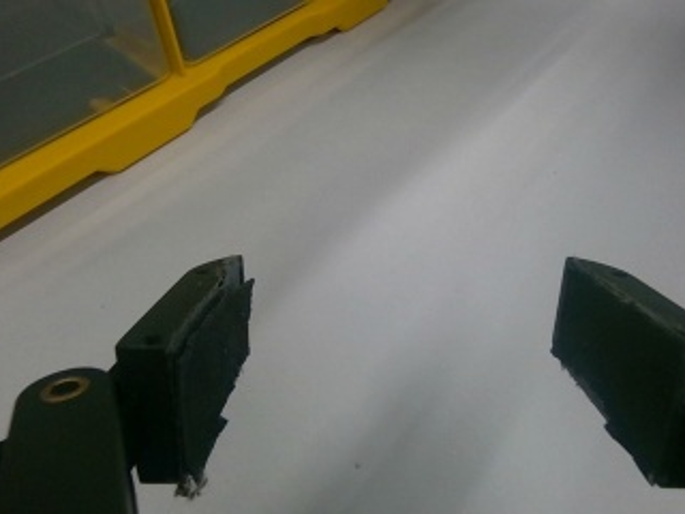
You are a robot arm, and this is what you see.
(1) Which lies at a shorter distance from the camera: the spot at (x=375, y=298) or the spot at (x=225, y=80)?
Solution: spot at (x=375, y=298)
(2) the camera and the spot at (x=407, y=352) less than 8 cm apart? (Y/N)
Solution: N
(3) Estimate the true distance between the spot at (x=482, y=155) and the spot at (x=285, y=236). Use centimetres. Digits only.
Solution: 12
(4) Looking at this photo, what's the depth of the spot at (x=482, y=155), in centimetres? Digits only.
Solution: 26
